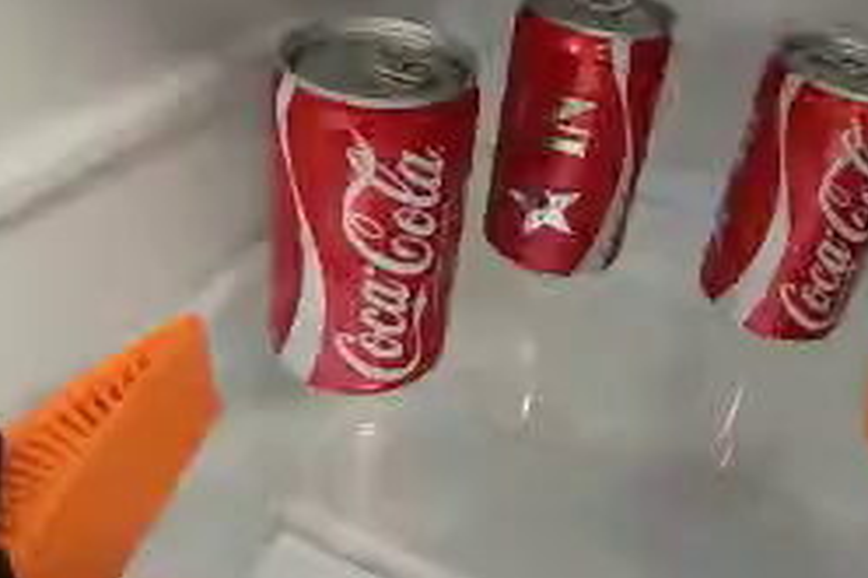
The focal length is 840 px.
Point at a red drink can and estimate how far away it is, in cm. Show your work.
Position in the image: (589, 57)
Edge pixels: (500, 110), (646, 146)
Apparent size = √((646 - 500)² + (146 - 110)²) = 150 px
Physical size ≈ 5.4 cm
Depth = focal length × physical size / apparent size = 840 × 5.4 / 150 = 30.2 cm
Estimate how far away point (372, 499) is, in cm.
40.5
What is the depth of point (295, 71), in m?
0.22
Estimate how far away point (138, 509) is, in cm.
14.8
